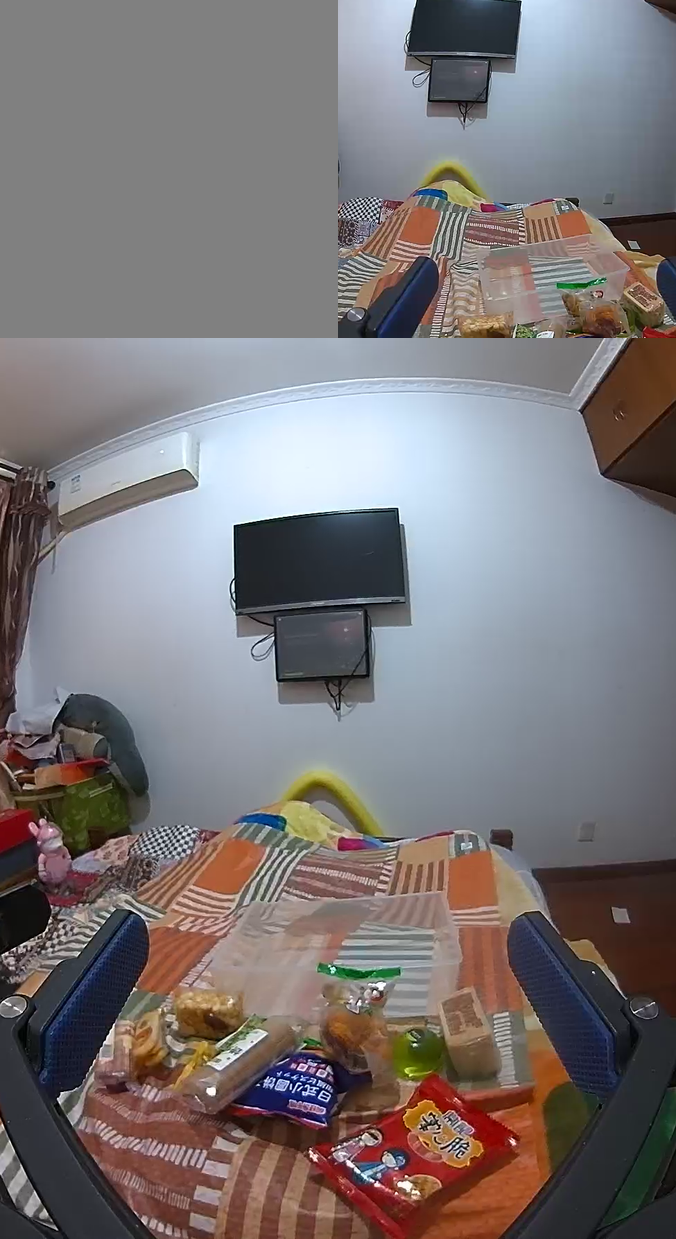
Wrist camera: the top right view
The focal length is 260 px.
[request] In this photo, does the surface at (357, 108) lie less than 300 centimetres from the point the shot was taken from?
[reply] Yep
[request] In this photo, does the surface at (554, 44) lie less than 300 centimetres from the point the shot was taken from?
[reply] Yep
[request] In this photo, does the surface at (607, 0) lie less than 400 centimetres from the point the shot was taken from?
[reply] Yep
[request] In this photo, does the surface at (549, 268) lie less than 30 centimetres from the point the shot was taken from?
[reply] Nope
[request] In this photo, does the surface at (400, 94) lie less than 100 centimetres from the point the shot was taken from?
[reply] Nope
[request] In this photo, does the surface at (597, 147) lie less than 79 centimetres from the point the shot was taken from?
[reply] Nope
